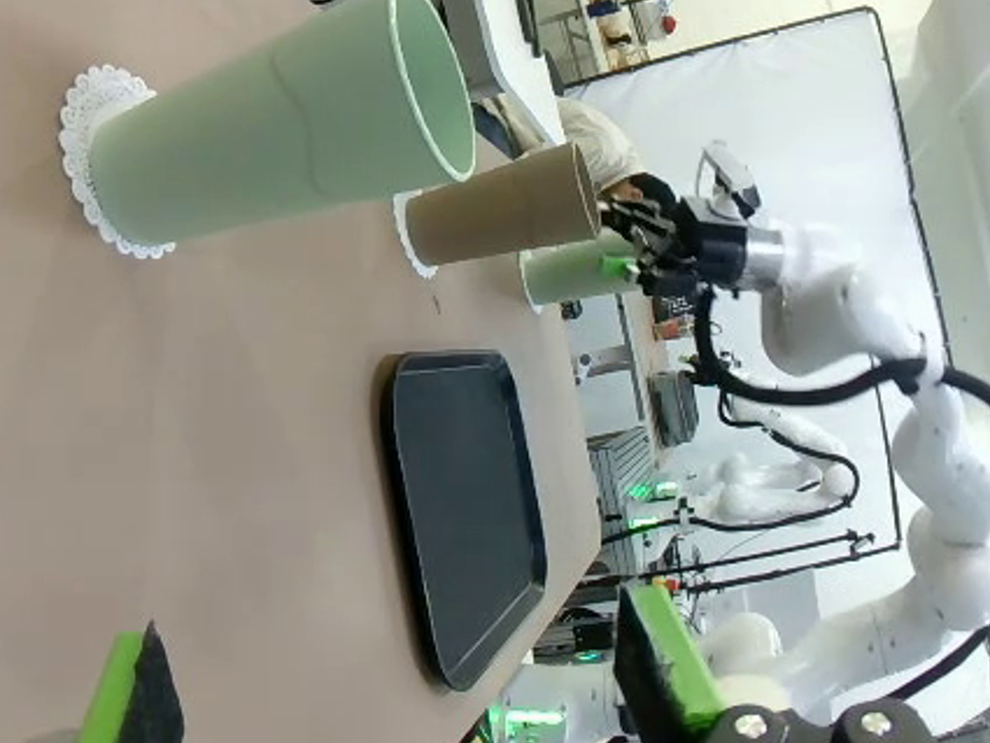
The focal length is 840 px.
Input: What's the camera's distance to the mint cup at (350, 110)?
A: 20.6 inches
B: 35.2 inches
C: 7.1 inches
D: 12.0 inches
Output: D
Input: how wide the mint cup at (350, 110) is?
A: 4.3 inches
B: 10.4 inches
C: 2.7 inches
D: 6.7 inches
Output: C
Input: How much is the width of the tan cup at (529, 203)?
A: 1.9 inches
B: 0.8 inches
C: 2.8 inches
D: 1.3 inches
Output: C
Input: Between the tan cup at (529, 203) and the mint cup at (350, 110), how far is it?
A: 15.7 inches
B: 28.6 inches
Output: A
